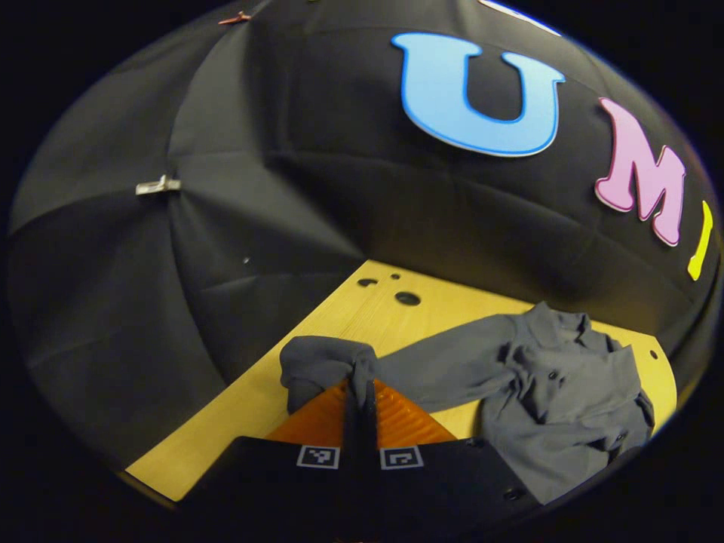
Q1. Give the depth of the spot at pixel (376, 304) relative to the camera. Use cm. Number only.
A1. 46.2

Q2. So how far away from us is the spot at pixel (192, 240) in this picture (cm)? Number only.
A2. 44.0

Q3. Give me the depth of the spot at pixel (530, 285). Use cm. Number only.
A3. 46.0

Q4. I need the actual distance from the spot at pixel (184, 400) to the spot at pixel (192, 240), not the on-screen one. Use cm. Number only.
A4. 50.3

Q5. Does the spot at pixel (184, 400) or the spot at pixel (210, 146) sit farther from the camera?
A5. spot at pixel (184, 400)

